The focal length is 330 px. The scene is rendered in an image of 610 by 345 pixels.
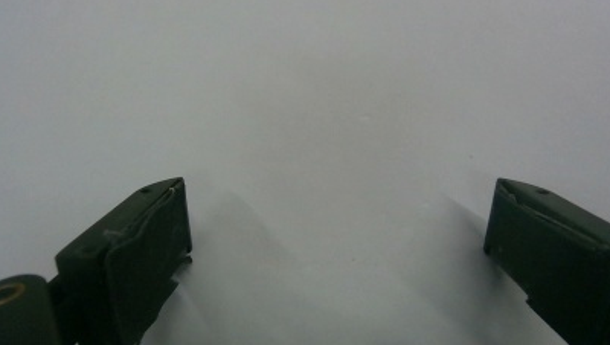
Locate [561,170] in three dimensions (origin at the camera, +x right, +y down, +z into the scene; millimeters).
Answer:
(89, -1, 113)

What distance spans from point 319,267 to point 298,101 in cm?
6.3

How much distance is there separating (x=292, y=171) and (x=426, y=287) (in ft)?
0.18

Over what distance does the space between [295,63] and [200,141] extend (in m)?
0.05

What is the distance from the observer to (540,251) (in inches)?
2.69

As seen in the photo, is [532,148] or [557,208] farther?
[532,148]

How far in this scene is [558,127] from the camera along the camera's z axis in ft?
0.40

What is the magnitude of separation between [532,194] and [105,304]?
3.54 inches

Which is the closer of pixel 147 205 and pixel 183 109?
pixel 147 205

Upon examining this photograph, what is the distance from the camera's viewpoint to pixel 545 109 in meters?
0.12

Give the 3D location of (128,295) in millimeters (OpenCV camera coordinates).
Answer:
(-32, 23, 61)

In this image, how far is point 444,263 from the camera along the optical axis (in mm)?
99

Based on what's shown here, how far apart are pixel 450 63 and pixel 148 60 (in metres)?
0.12

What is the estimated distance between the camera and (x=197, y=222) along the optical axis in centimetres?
10.5

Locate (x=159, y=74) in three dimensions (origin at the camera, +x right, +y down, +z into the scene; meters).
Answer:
(-0.058, -0.039, 0.133)

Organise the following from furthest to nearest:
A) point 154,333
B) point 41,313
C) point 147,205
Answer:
point 154,333 → point 147,205 → point 41,313

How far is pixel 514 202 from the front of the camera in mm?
77

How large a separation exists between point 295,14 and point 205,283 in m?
0.12

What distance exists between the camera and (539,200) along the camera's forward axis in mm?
72

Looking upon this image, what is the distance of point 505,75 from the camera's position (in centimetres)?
13.4

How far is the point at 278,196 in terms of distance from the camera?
0.358ft

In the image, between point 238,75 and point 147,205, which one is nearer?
point 147,205

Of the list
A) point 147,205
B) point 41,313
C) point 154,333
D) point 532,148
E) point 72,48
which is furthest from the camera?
point 72,48
